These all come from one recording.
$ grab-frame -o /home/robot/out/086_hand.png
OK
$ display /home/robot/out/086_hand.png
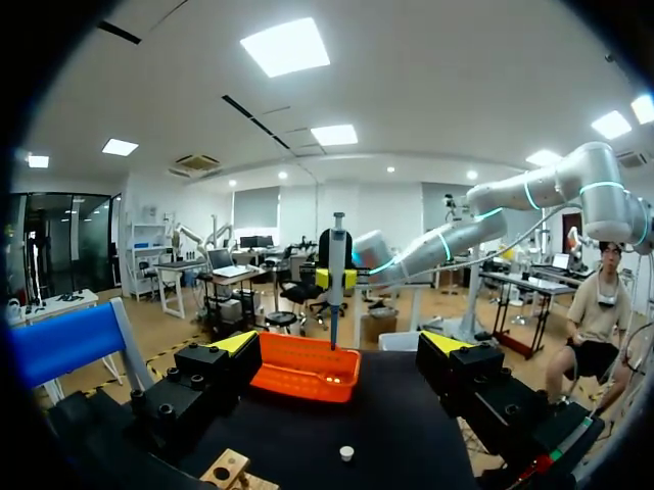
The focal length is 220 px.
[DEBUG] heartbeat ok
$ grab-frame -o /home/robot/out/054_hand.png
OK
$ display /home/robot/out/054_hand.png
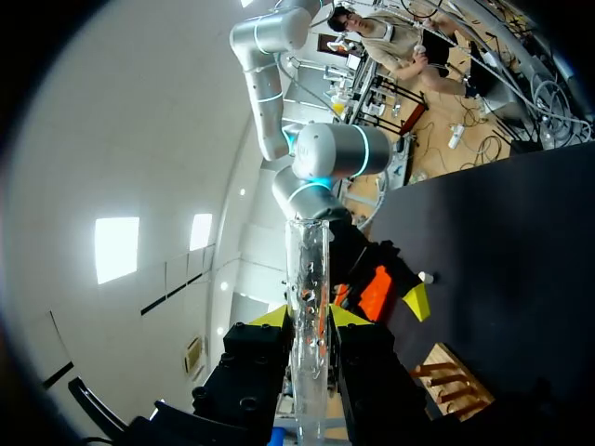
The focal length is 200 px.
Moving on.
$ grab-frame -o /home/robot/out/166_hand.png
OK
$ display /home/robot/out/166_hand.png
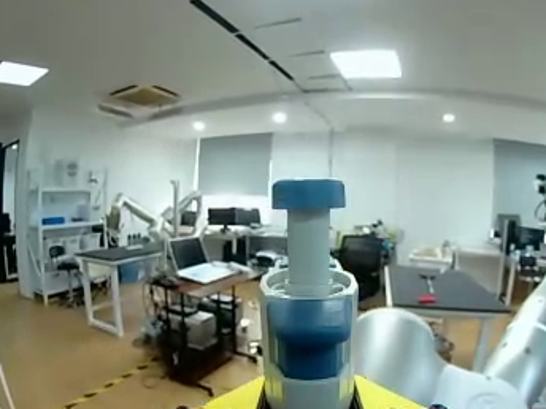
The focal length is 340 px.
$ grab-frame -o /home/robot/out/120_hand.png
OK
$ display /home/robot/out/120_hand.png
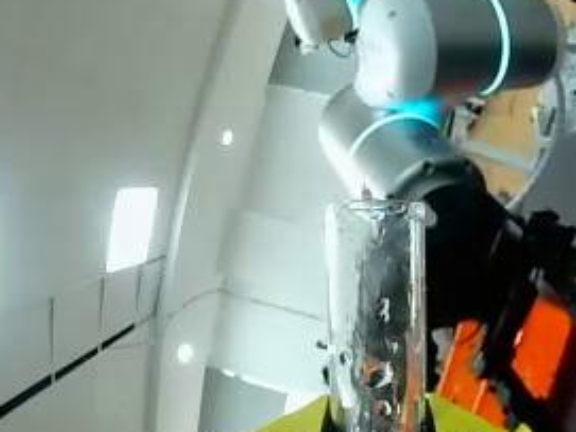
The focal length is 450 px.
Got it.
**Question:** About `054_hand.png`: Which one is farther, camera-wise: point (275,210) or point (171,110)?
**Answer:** Point (275,210)

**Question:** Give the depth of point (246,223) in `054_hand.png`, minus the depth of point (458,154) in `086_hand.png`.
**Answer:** 210 cm

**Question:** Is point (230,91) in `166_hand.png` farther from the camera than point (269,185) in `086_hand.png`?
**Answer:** No

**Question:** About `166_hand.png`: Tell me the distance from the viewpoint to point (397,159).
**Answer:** Approximately 502 cm

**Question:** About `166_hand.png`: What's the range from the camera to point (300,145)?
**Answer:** Approximately 573 cm

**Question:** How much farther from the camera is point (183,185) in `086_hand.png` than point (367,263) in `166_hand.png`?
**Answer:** 103 cm

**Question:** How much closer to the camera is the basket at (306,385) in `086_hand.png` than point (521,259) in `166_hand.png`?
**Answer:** 316 cm

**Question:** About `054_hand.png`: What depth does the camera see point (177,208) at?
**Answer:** Approximately 216 cm

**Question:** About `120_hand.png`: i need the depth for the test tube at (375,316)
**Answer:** Approximately 9 cm

